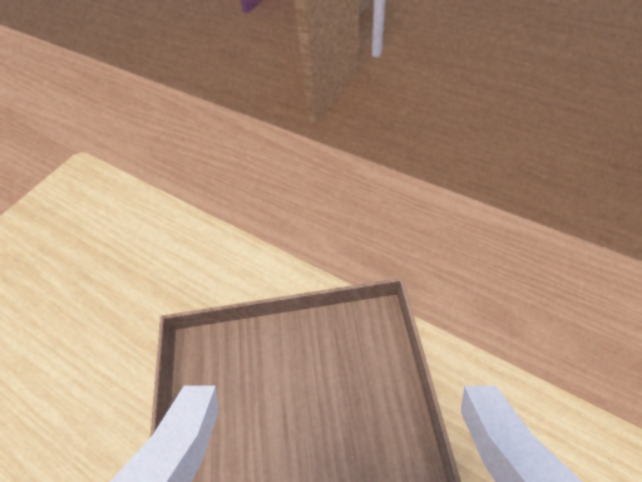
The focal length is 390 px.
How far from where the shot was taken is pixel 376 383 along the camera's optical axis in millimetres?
290

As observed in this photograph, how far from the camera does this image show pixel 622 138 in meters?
1.43

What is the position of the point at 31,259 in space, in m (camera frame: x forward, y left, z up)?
(0.374, 0.275, -0.017)

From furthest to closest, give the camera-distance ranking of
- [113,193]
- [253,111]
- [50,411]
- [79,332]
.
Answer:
[253,111] → [113,193] → [79,332] → [50,411]

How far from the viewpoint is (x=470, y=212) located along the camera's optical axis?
37.0cm

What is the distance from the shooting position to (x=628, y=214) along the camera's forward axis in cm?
125.4

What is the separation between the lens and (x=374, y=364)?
297 mm

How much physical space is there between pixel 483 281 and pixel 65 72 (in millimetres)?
590

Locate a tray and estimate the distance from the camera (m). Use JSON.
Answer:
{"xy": [310, 388], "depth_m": 0.291}

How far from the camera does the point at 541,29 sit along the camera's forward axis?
5.945 ft

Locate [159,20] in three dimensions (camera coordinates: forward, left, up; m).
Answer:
(2.080, 0.852, 1.163)

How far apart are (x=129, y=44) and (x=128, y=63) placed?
16.4cm

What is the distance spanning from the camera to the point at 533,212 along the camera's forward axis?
128.1 cm

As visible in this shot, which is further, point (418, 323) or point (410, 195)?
point (410, 195)

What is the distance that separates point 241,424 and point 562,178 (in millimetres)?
1425

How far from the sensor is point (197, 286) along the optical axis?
346 mm

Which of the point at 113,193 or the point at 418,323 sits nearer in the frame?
the point at 418,323

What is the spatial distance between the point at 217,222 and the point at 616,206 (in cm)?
138.4
